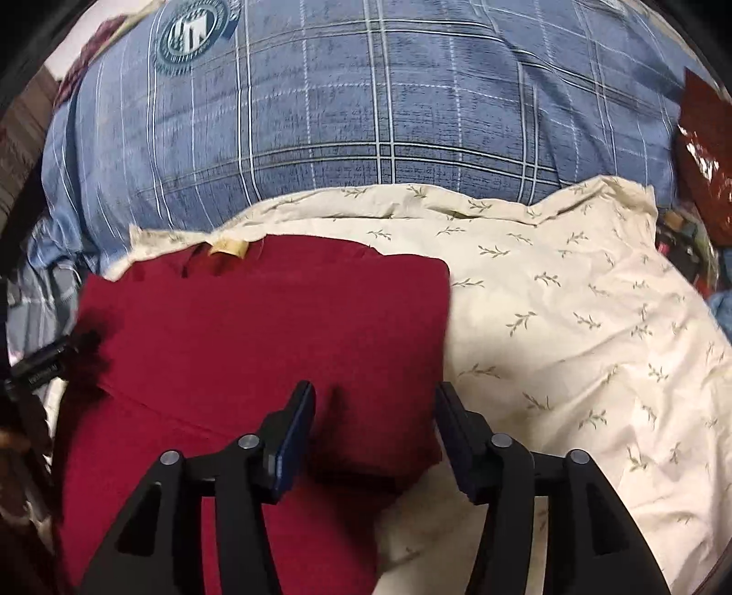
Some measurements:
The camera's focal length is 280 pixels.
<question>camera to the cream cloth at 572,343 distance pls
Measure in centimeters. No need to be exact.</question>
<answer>approximately 16 cm</answer>
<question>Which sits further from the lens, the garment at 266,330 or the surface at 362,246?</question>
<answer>the surface at 362,246</answer>
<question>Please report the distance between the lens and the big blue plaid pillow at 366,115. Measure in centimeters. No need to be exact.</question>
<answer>approximately 23 cm</answer>
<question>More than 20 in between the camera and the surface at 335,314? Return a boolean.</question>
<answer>false</answer>
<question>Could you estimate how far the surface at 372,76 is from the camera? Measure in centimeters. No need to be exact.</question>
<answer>approximately 21 cm</answer>
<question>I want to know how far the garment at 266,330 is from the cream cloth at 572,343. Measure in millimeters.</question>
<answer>approximately 206 mm</answer>
